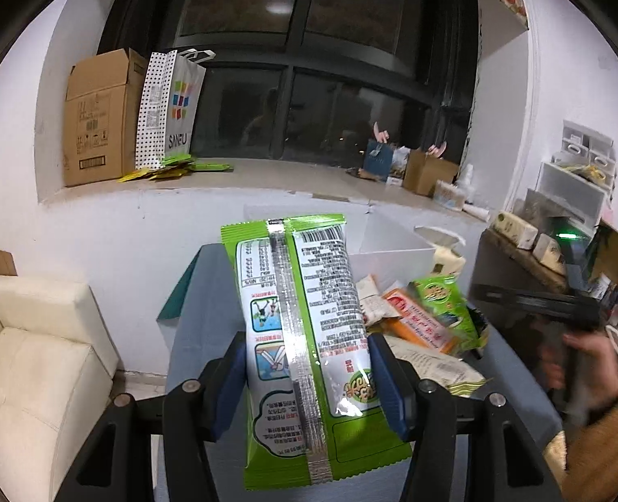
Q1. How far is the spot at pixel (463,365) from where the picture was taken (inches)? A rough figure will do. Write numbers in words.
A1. eight inches

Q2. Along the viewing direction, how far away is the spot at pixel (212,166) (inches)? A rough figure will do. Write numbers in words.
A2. twenty-five inches

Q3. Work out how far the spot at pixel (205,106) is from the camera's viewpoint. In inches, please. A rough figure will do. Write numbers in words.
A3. thirty-four inches

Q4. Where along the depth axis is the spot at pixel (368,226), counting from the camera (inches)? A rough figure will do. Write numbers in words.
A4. twenty-two inches

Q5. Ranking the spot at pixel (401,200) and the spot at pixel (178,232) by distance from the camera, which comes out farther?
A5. the spot at pixel (401,200)

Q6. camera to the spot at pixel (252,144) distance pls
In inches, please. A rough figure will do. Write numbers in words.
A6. thirty-nine inches

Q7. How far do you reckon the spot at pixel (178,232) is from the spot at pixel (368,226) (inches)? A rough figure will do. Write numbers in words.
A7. seventeen inches

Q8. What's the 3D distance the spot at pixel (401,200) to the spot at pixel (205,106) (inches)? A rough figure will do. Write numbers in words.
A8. thirty-four inches

